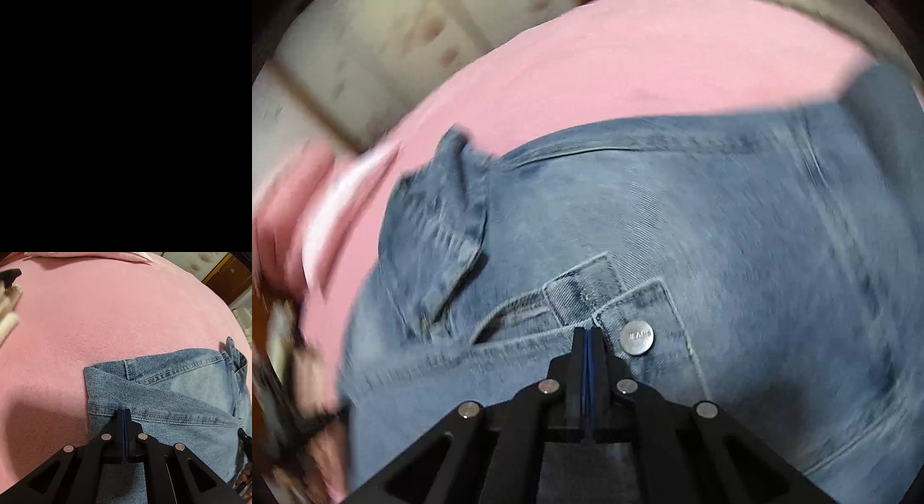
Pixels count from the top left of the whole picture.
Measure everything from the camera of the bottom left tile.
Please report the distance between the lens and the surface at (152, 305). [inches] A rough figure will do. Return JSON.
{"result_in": 6}
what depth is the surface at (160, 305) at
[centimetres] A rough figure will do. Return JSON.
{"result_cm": 16}
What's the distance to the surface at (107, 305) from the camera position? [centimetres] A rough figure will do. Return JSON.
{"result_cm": 12}
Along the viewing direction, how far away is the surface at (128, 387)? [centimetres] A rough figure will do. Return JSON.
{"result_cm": 10}
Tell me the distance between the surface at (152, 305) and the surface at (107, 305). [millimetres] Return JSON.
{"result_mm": 68}
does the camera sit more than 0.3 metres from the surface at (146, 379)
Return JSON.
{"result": false}
